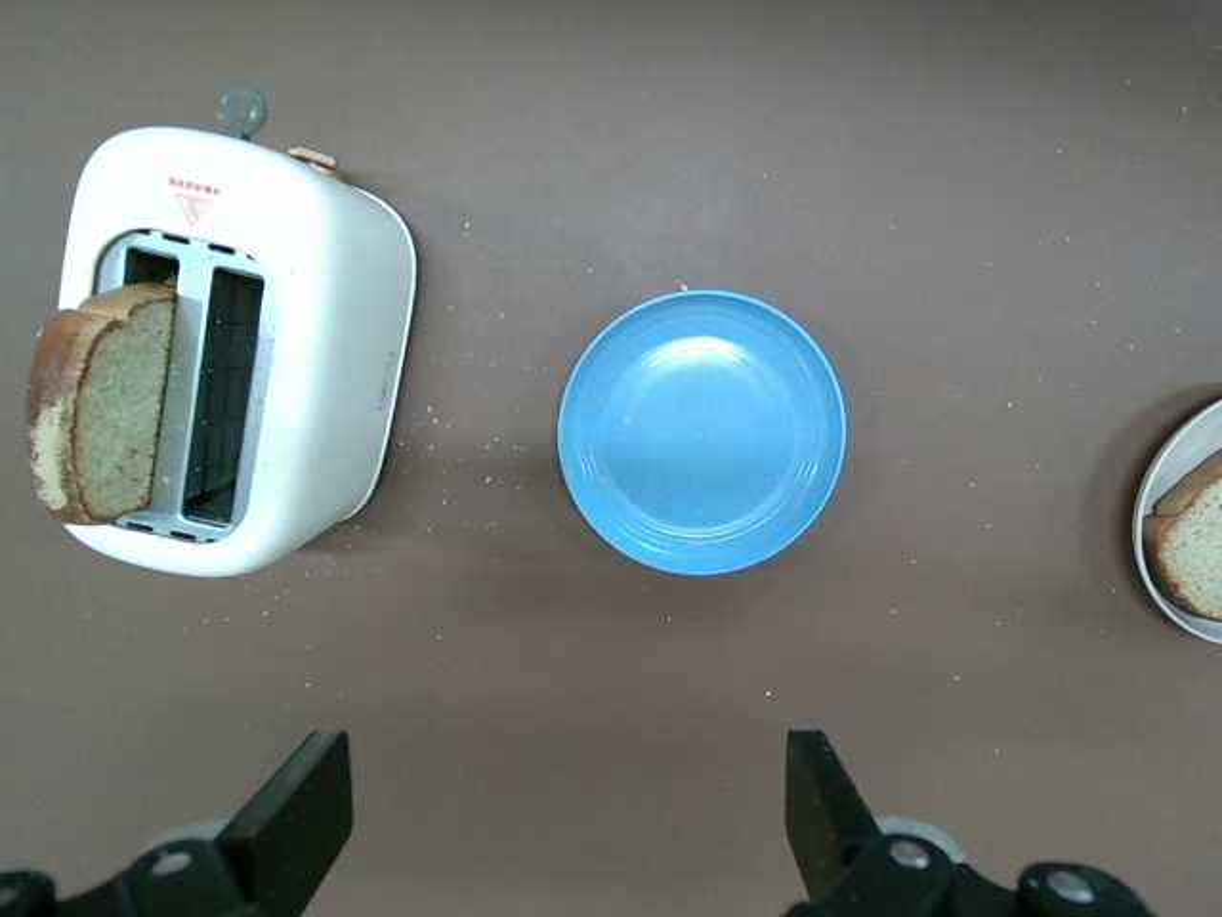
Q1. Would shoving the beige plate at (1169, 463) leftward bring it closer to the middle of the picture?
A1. yes

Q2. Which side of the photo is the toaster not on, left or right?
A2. right

